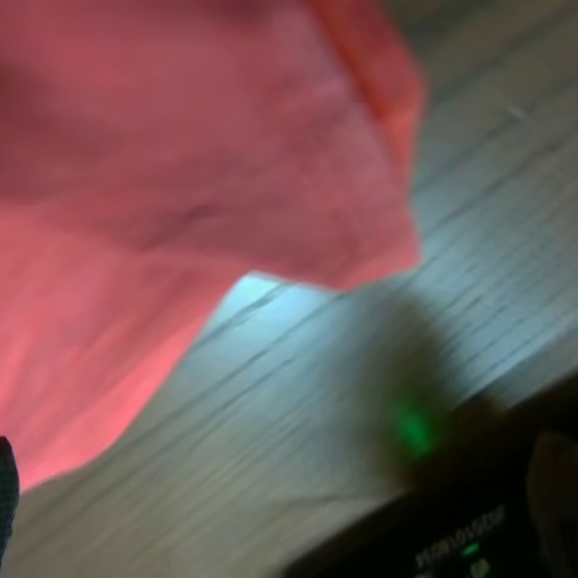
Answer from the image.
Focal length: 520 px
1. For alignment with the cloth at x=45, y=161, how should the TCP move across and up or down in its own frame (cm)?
6.3 cm to the left, 4.3 cm up.
